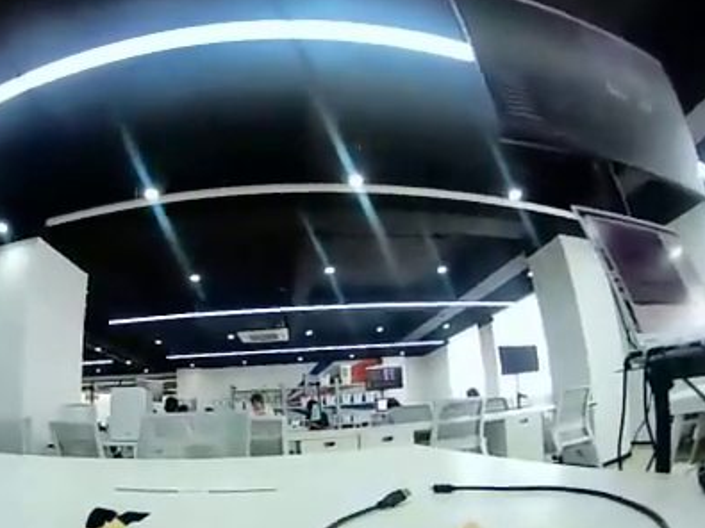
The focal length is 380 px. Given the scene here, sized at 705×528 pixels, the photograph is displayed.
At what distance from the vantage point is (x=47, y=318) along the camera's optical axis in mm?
2512

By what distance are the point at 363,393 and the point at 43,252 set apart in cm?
461.6

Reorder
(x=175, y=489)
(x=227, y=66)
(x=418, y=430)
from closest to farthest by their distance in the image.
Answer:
(x=175, y=489), (x=227, y=66), (x=418, y=430)

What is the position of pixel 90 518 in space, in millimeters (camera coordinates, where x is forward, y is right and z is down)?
(245, -262, 247)

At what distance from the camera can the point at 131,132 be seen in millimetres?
2458

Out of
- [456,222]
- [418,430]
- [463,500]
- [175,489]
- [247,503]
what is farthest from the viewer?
[456,222]

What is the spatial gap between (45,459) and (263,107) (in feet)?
8.443

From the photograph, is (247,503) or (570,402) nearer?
(247,503)

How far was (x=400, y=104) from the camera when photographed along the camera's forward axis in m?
2.738

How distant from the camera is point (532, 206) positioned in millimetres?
3525

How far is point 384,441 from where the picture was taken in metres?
2.418

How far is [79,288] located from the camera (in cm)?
319.1

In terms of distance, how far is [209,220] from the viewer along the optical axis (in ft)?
12.312

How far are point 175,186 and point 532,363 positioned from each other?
14.811ft

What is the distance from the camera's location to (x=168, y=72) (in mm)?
2094

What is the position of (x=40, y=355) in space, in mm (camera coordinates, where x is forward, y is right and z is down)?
(2294, -2606, 625)

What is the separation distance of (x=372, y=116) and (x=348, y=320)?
11.550ft

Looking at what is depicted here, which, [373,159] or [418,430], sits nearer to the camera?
[418,430]

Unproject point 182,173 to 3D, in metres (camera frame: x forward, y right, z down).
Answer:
(3.037, -1.435, -0.864)

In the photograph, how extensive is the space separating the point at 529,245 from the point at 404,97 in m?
3.107

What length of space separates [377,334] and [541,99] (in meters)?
5.443

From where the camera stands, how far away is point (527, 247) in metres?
4.908

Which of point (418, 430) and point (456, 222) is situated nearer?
point (418, 430)
